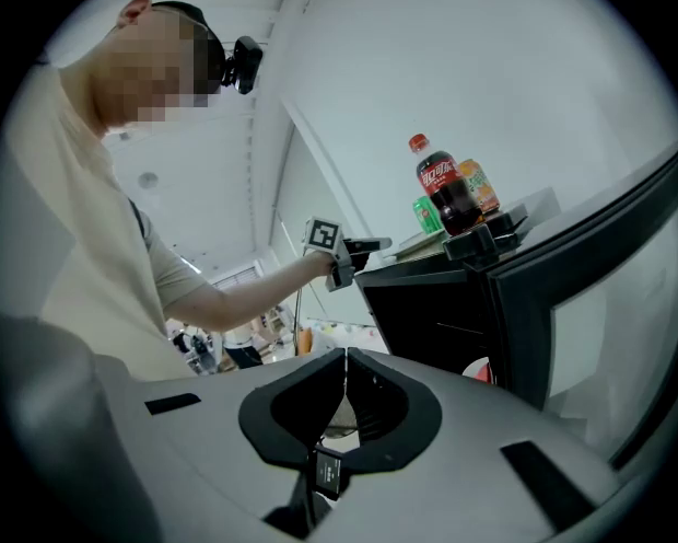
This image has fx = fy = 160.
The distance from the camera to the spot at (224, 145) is 1.39m.
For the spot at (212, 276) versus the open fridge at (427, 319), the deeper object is the spot at (212, 276).
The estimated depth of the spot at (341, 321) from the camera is 2.08m.
